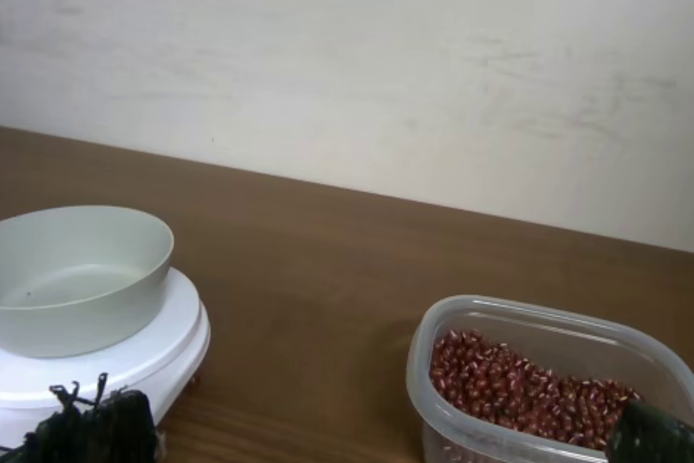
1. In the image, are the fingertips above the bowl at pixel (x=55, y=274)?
no
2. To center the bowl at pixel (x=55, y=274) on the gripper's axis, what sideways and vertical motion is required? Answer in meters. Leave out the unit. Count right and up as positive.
-0.234, -0.085
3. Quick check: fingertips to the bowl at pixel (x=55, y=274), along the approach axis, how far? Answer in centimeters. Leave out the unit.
21.8
